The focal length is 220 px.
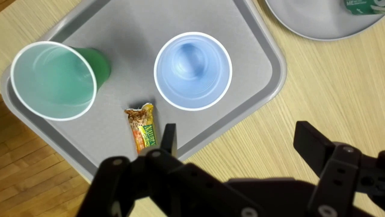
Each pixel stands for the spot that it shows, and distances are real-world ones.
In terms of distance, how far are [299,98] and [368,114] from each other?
0.15 metres

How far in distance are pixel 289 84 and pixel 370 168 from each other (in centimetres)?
31.3

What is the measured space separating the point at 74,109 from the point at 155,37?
16.4 cm

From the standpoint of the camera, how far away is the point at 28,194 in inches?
50.23

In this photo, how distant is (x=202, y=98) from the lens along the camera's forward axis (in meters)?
0.30

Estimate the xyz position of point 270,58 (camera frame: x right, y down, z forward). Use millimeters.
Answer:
(130, -82, 378)

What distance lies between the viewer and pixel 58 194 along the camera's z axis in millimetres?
1290

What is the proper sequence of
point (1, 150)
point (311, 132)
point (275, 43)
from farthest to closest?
point (1, 150)
point (275, 43)
point (311, 132)

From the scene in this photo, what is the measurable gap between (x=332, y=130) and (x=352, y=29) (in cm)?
19.1

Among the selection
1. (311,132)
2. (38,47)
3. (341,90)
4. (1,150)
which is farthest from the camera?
(1,150)

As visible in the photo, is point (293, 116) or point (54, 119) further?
point (293, 116)

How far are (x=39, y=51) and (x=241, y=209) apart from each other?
0.29 metres

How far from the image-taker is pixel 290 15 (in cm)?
35.7

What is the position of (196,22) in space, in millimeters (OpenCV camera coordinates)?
(3, -133, 353)

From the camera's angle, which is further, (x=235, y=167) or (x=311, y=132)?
(x=235, y=167)

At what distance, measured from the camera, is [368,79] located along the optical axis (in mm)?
411

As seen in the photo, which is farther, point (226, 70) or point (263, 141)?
point (263, 141)

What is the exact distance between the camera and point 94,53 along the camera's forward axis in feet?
1.04

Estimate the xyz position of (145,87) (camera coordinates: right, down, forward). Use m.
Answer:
(-0.085, -0.032, 0.381)

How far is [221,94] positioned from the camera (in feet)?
0.90

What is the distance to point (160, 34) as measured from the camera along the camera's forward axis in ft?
1.17

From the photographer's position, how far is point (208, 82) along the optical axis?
32.8 cm

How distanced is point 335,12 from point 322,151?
34.0 cm
